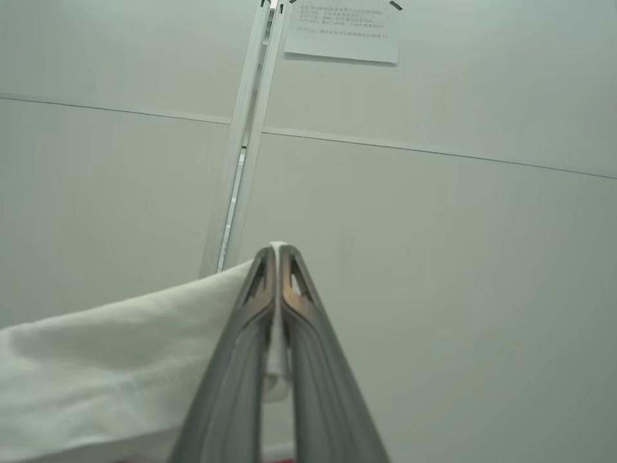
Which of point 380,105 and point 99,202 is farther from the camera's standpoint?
point 380,105

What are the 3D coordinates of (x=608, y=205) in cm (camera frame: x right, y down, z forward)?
(71.0, -6.2, 81.9)

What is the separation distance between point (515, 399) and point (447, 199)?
0.439m

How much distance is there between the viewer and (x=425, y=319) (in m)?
0.711

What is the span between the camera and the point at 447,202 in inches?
31.17

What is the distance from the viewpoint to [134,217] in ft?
2.314

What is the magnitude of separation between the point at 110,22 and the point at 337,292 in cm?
100.7

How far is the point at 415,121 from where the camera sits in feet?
2.788

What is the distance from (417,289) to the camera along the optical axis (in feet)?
2.385

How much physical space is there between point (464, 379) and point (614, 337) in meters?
0.352

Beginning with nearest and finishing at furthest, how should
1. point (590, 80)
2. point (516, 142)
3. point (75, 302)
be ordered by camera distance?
point (75, 302) < point (516, 142) < point (590, 80)

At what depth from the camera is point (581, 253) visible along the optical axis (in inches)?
30.73

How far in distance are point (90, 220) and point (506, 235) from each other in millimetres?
967

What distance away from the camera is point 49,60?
2.641ft

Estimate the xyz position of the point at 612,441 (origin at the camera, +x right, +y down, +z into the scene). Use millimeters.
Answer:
(610, 421, 674)

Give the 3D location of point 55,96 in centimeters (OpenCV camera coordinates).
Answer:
(-69.2, -37.2, 77.4)

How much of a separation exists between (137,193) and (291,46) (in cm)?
58.6

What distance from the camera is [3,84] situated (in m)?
0.770

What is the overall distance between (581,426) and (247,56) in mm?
1147

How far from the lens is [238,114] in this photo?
0.810 m

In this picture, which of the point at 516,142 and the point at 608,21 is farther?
the point at 608,21

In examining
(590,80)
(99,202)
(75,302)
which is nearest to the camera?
(75,302)

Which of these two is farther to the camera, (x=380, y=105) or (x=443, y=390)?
(x=380, y=105)
